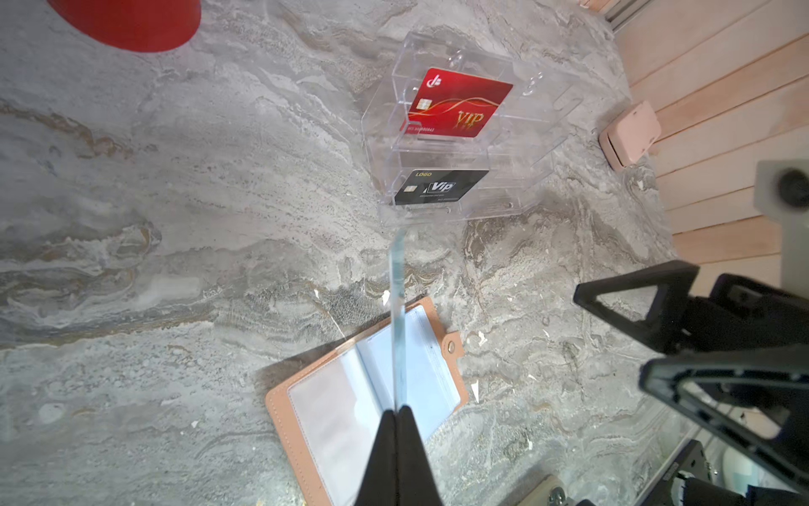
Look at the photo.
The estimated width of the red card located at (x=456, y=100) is 52 mm.
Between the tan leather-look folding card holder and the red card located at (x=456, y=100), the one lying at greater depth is the red card.
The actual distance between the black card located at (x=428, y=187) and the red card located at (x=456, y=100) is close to 68 mm.
